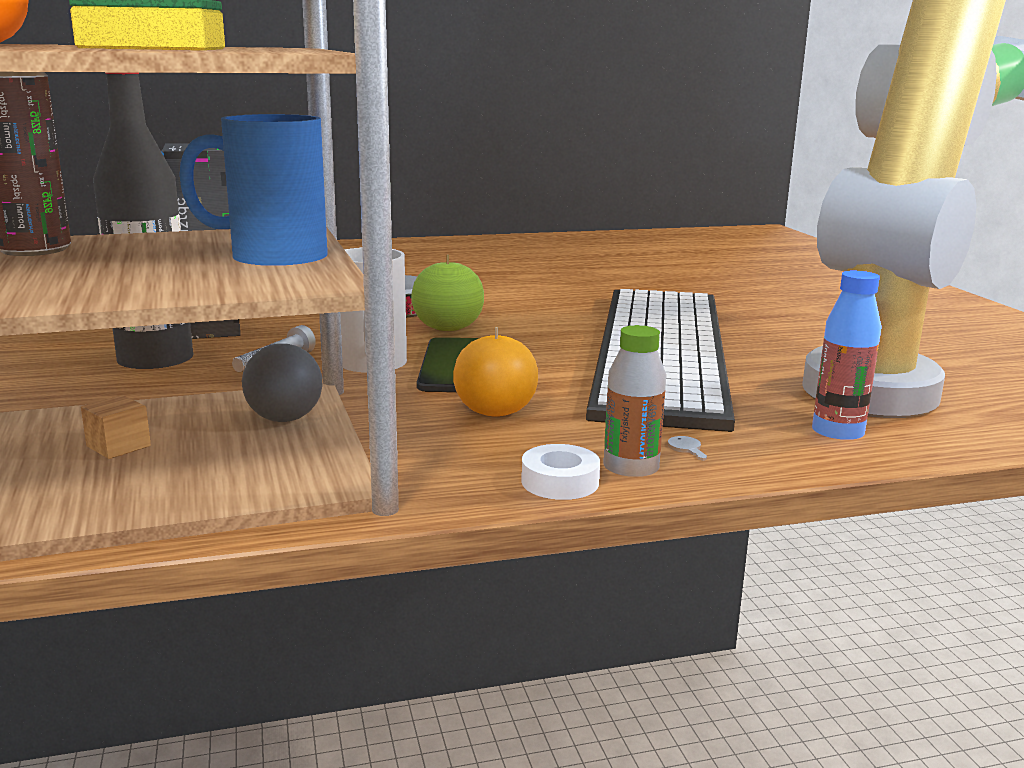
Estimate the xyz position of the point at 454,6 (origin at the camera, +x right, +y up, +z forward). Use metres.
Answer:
(-0.091, 0.598, 1.512)

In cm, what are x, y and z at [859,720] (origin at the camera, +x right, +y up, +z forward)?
(69.3, -67.1, 190.3)

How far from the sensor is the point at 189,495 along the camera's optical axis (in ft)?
2.25

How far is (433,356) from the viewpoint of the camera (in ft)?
3.27

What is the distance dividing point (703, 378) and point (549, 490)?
0.28m

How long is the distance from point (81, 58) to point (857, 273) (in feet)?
1.98

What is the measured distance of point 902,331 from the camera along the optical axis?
873 millimetres

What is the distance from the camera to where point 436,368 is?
3.152 feet

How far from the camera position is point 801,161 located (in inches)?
141.78

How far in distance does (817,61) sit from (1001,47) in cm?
264.3

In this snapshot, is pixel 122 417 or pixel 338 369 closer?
pixel 122 417

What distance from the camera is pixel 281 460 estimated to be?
0.74 meters

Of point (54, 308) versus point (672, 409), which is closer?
point (54, 308)

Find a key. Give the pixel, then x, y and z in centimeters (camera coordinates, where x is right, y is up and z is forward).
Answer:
(687, 446), at (14.7, -5.2, 80.0)

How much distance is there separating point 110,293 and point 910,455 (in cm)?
63.3

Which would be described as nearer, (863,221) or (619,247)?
(863,221)

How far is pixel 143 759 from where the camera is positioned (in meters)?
1.77

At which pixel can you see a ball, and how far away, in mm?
[282,382], 778 mm

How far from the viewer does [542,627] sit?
196.4cm
